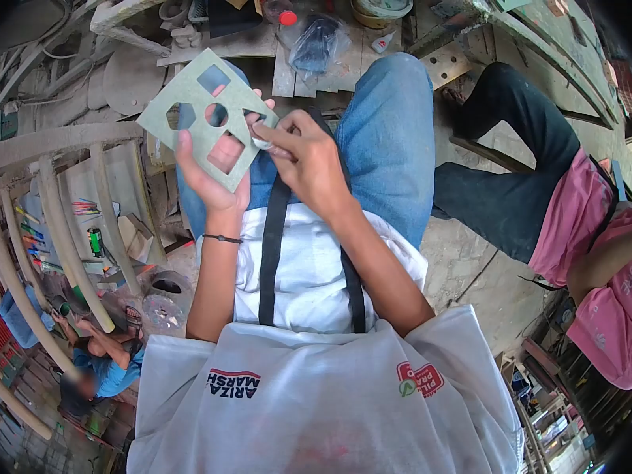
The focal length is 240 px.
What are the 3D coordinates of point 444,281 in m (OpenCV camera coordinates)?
(0.682, 0.228, 1.143)

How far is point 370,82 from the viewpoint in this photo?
311 millimetres

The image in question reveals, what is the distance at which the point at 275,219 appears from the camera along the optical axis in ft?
0.951

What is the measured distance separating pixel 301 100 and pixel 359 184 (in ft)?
2.046

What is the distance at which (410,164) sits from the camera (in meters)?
0.290

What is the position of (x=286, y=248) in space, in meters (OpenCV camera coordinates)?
(-0.035, 0.013, 0.288)

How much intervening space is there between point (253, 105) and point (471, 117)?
81.2 centimetres

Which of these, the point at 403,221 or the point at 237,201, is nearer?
the point at 237,201

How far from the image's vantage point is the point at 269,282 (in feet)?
0.936

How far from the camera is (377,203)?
0.313m

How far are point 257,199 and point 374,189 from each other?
0.504 ft

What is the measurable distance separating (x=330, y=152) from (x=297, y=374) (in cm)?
23.1

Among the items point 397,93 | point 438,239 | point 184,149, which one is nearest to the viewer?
point 184,149

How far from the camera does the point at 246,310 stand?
1.004 feet

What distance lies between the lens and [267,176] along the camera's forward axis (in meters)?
0.316

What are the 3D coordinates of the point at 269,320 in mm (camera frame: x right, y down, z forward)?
(-58, 104, 287)

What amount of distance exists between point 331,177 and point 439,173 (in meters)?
0.378

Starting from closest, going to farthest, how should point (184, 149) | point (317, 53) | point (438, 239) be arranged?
point (184, 149) < point (317, 53) < point (438, 239)

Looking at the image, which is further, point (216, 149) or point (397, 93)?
point (397, 93)

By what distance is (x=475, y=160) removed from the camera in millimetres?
857

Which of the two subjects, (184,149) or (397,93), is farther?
(397,93)

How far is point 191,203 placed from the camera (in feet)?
0.985

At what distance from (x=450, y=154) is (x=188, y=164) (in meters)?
0.978
